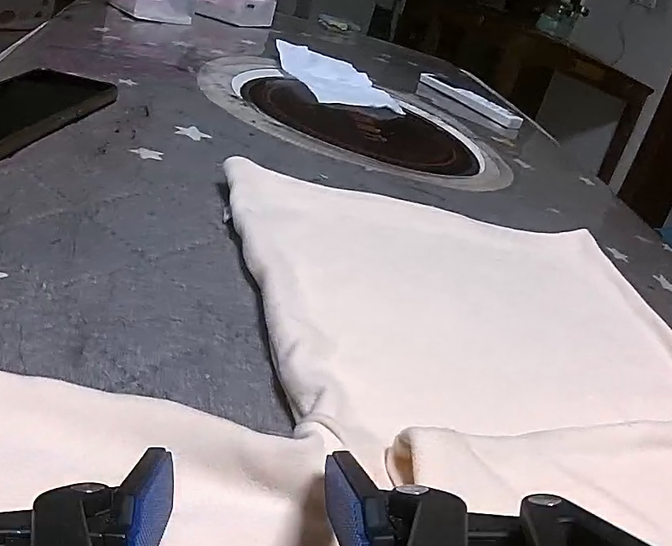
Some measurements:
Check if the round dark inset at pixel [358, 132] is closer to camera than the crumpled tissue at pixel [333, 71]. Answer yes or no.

Yes.

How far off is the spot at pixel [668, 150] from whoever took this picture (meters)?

2.381 m.

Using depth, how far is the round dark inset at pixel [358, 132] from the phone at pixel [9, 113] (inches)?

12.1 in.

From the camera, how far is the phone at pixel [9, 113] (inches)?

13.2 in.

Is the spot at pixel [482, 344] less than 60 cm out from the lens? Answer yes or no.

Yes.

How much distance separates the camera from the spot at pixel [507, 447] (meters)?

0.211 m.

